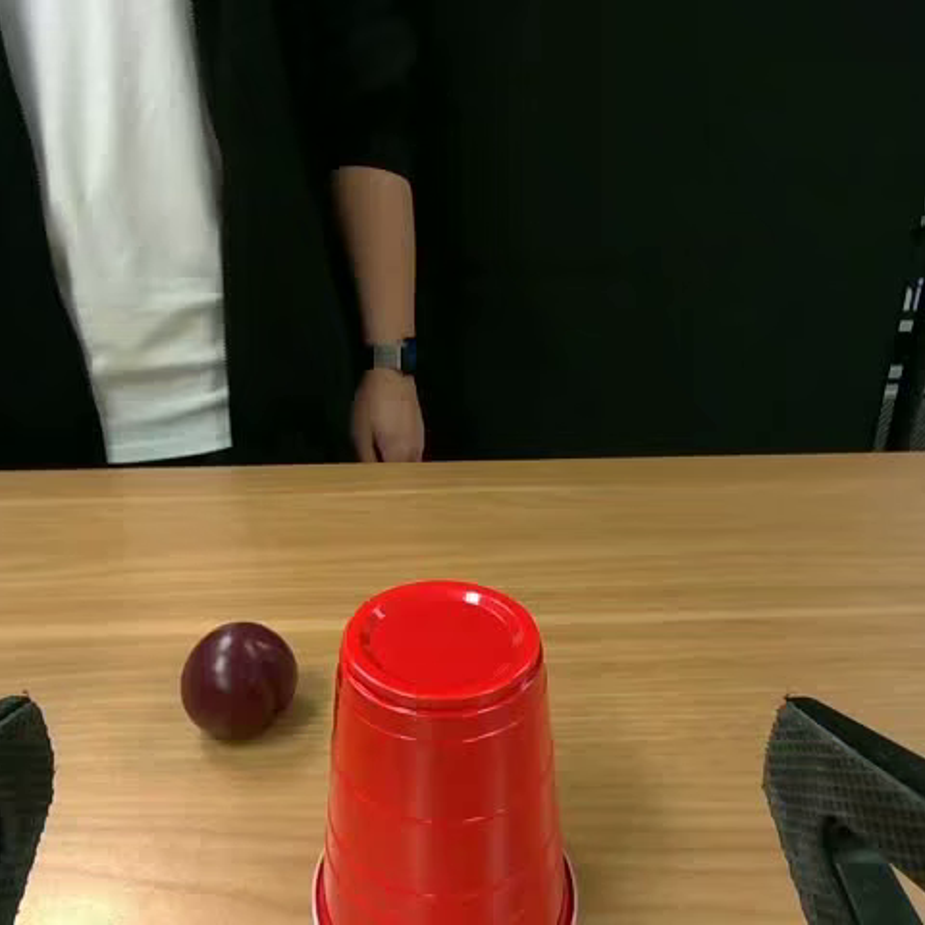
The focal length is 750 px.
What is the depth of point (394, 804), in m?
0.202
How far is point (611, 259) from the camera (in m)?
0.809
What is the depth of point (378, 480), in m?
0.612
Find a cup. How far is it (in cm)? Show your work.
Position in the image: (444, 829)
Opposite edges: (332, 753), (552, 753)
Apparent size = 552 - 332 = 220 px
Actual size ≈ 6.4 cm
Distance from the camera = focal length * actual size / apparent size = 750 * 6.4 / 220 = 21.8 cm
